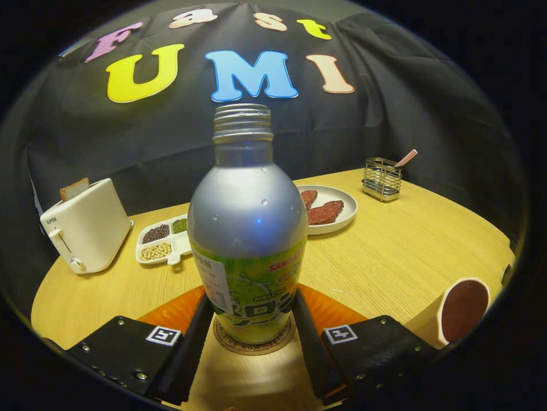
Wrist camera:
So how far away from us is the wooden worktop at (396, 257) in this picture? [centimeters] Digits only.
22.7
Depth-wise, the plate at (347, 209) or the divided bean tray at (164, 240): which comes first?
divided bean tray
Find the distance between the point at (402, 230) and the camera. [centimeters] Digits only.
28.4
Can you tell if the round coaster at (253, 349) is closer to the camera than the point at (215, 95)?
yes
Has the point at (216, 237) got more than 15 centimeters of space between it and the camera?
no
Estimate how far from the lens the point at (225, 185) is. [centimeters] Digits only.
7.8
